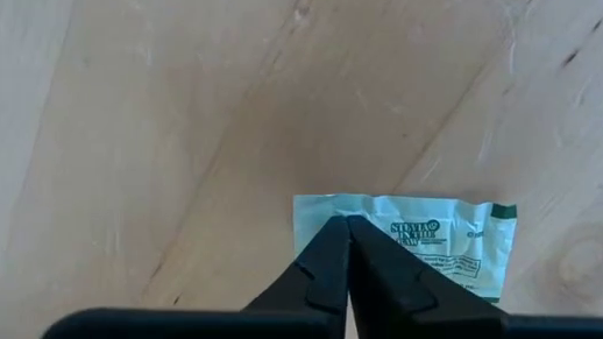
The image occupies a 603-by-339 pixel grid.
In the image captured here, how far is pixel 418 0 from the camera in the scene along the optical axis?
80 millimetres

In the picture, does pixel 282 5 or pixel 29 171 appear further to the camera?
pixel 29 171

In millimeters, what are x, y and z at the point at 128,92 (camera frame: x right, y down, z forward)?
(-43, -19, 93)

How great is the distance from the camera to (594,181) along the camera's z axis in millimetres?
95

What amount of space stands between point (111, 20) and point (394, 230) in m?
0.086

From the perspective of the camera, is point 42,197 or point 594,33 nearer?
point 594,33

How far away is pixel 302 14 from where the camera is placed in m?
0.083

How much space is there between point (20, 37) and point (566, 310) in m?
0.167

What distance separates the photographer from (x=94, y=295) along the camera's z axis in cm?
12.3

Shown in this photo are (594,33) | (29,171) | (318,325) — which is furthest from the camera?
(29,171)

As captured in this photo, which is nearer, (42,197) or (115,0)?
(115,0)

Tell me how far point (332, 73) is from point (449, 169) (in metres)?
0.039

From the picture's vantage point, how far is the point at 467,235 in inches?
3.84

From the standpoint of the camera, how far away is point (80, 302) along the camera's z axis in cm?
12.5

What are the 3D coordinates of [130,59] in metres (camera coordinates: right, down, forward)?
(-0.041, -0.026, 0.090)

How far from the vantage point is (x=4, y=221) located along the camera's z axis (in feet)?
0.371

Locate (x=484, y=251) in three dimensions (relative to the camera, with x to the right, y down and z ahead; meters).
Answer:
(0.048, 0.021, 0.099)

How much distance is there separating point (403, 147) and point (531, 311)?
0.224 feet

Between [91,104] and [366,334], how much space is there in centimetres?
8.7

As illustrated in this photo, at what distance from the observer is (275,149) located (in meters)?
0.097

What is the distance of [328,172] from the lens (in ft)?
0.324

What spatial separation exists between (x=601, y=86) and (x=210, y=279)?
0.115 metres

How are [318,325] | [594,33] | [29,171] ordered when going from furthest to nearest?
[29,171], [594,33], [318,325]
